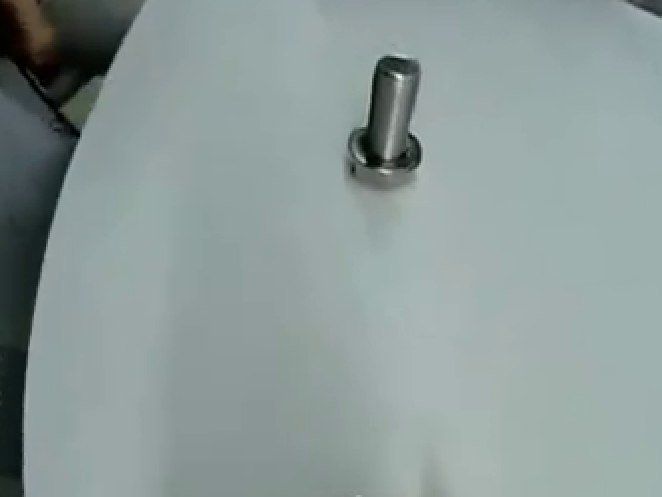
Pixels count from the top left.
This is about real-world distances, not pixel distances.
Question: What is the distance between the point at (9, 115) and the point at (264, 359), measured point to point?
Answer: approx 23.8 cm

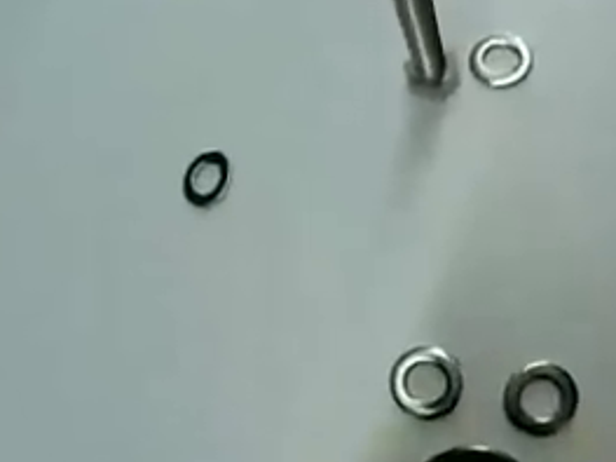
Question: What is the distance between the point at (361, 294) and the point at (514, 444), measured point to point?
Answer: approx 5.8 cm

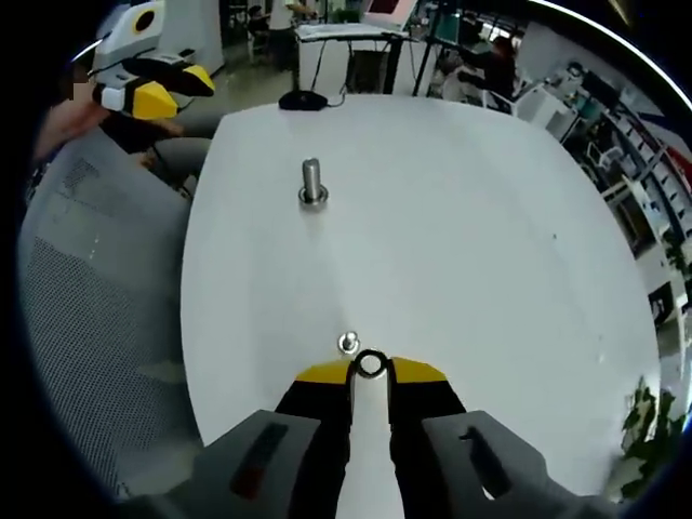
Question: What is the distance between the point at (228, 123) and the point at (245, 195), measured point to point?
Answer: approx 26.6 cm

